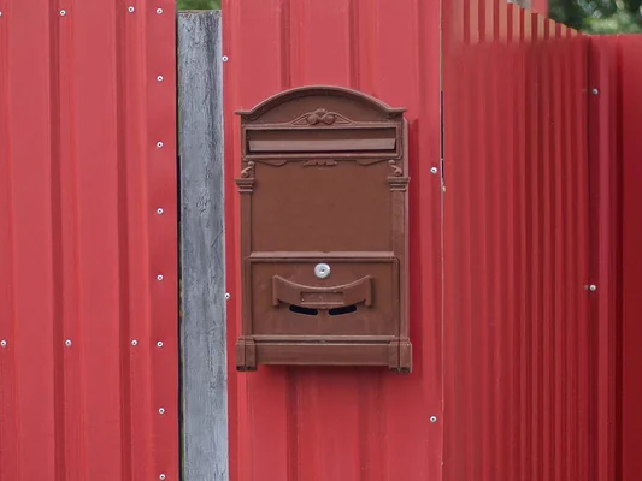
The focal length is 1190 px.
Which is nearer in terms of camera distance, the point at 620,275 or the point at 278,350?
the point at 278,350

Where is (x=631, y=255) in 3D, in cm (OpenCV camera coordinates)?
(135, 7, 516)

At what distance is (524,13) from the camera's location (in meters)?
4.57

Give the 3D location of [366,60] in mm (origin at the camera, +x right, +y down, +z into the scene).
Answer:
(147, -578, 3808)

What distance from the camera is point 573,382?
5076 millimetres

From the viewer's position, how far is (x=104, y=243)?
400 centimetres

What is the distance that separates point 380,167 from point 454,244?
14.9 inches

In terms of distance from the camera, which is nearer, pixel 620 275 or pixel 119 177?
pixel 119 177

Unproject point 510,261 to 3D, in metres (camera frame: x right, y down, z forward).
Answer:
(0.70, 0.08, 4.39)

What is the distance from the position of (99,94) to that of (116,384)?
977 millimetres

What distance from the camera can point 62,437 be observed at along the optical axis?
405cm

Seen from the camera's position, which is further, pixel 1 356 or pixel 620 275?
pixel 620 275

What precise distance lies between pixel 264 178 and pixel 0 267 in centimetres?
101

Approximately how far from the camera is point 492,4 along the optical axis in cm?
421

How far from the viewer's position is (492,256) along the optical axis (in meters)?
4.24

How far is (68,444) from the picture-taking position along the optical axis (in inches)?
160

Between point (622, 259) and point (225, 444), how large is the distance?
6.93 feet

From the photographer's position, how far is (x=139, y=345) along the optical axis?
4.00 meters

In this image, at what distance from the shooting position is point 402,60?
12.4 ft

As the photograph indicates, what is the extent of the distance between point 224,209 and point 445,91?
826 mm

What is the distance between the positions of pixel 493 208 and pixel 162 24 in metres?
1.33
